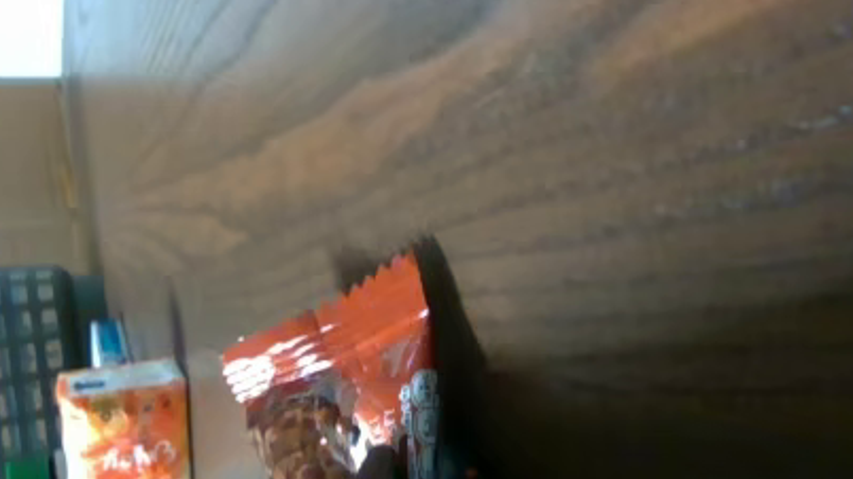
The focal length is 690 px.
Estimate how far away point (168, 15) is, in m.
0.248
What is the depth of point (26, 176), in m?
1.008
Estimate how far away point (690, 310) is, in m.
0.062
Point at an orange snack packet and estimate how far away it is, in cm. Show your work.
Location: (124, 401)
Edge pixels: (64, 451), (186, 441)
Size in the image = √((186 - 64)² + (451 - 441)²) = 122 px
Real size ≈ 5.0 cm
Distance = focal length × real size / size in the image = 690 × 5.0 / 122 = 28.3 cm
